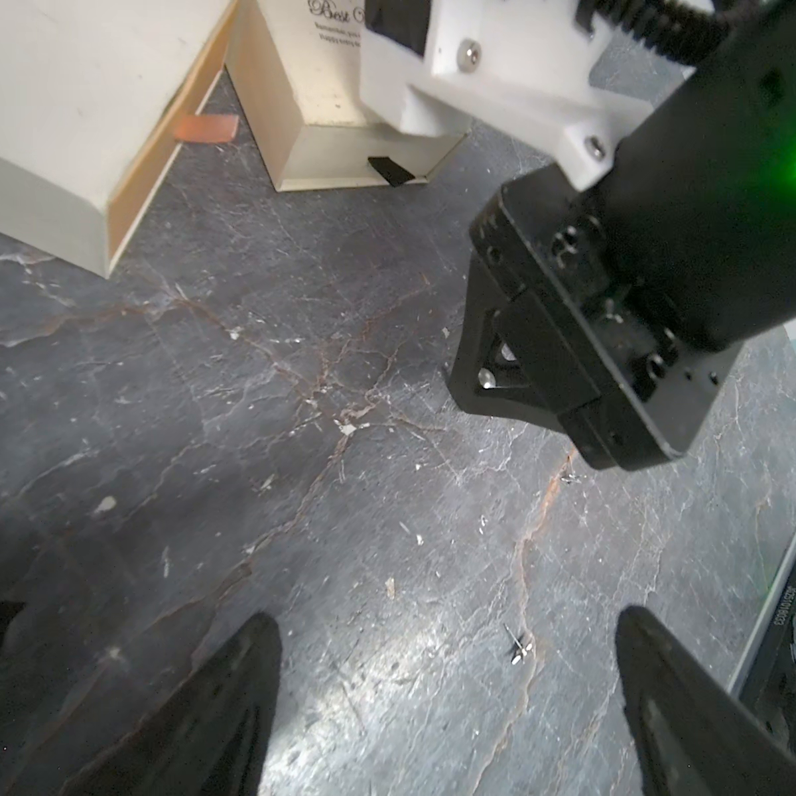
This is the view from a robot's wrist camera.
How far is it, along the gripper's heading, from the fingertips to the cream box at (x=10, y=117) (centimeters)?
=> 5 cm
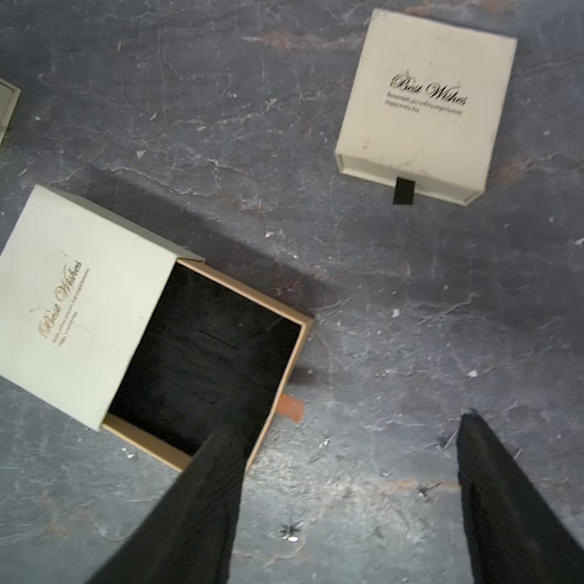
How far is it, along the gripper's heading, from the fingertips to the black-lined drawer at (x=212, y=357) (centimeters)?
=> 10 cm
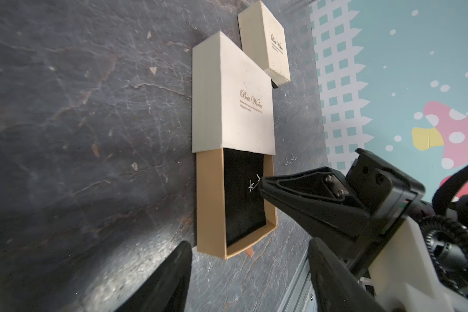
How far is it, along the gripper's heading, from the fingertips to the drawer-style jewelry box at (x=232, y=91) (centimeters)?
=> 9 cm
